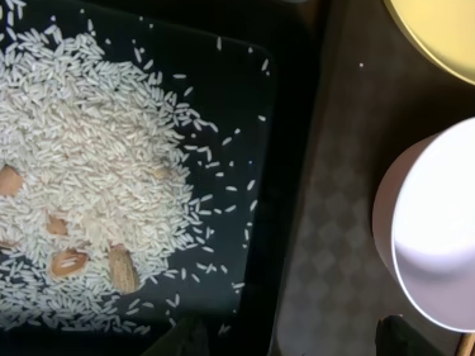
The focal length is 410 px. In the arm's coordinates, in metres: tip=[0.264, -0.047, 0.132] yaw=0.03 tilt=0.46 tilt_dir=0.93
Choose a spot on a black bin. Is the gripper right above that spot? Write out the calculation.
Black bin: at (275, 114)
Where the gripper would land: (213, 229)
Offset right in the image ≈ 0.035 m
Offset up in the image ≈ 0.063 m
Image right, in the arm's axes = (cos(yaw), sin(yaw)) = (cos(0.03), sin(0.03)) = (1.000, 0.030)
Image up, in the arm's axes = (-sin(yaw), cos(yaw)) = (-0.030, 1.000)
Move = offset right * image right + offset up * image up = 0.035 * (1.000, 0.030) + 0.063 * (-0.030, 1.000) = (0.033, 0.064) m
Target = tip + move = (0.264, -0.047) + (0.033, 0.064) = (0.297, 0.017) m
Distance to move = sqrt(0.033^2 + 0.064^2) = 0.072 m
Lined up (within 0.02 m)? 0.072 >= 0.02, so no
